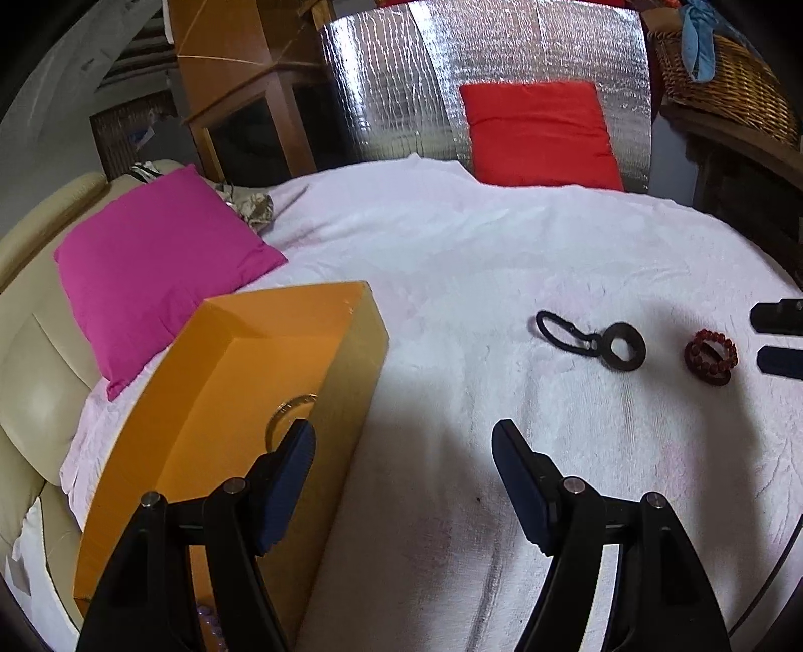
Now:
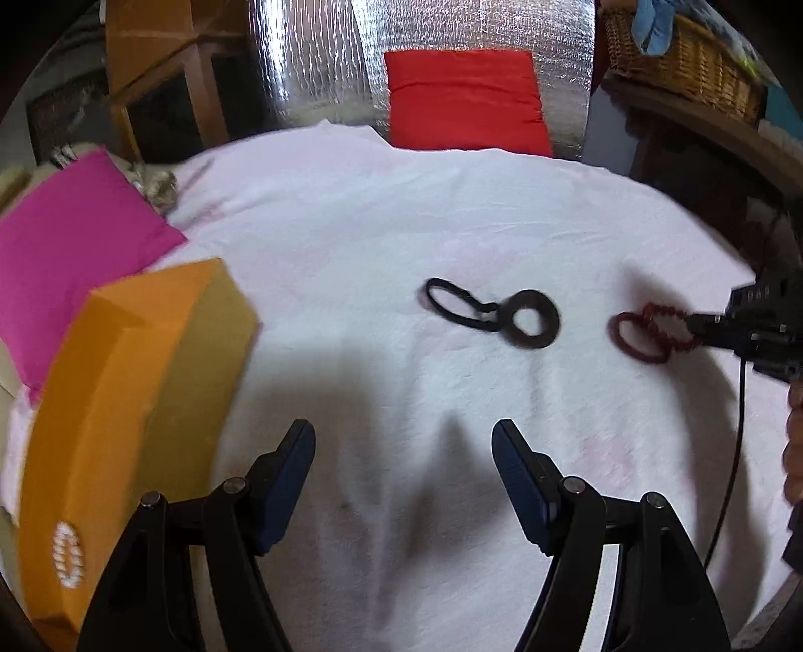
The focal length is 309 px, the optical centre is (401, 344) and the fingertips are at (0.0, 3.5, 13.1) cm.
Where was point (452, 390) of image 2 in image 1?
[562, 405]
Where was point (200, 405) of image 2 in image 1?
[346, 411]
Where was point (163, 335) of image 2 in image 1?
[287, 347]
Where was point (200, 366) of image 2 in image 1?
[349, 376]
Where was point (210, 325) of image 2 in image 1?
[357, 340]
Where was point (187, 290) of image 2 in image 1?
[323, 307]
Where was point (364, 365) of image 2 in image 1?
[487, 383]
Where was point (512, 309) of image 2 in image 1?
[609, 339]
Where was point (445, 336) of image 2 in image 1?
[554, 360]
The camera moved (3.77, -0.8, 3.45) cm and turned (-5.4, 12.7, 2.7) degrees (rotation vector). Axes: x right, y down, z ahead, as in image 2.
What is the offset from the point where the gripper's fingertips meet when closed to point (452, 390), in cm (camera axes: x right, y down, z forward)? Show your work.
Same point in image 1: (562, 405)
Lens distortion: too large to triangulate
Depth by eye ≈ 17.5 cm
Right of the camera = (x - centre x) · depth / focal length = (452 - 401) · 17.5 / 309 = 2.9 cm
Down from the camera = (y - centre y) · depth / focal length = (390 - 344) · 17.5 / 309 = 2.6 cm
Offset = (right, down, depth) - fingertips = (2.9, 2.6, 17.5) - (0.0, 3.5, 13.1) = (2.9, -0.9, 4.4) cm
Between the fingers? no
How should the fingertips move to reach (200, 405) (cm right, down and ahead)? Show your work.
Same point in image 1: (346, 411)
Lens distortion: too large to triangulate
Depth by eye ≈ 14.4 cm
Right of the camera ≈ -11.3 cm
Down from the camera ≈ 3.4 cm
Offset = (right, down, depth) - fingertips = (-11.3, 3.4, 14.4) - (0.0, 3.5, 13.1) = (-11.3, -0.1, 1.3) cm
Between the fingers? no
